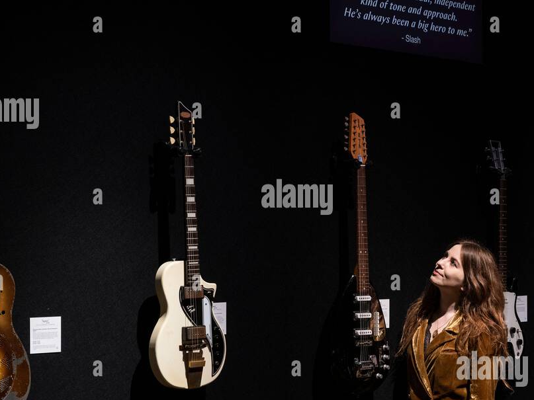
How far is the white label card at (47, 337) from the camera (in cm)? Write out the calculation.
Edges: (45, 316), (45, 353)
Physical size ≈ 15.1 cm
Apparent size = 353 − 316 = 37 px
Focal length ≈ 740 px
Distance = focal length × physical size / apparent size = 740 × 15.1 / 37 = 302.0 cm
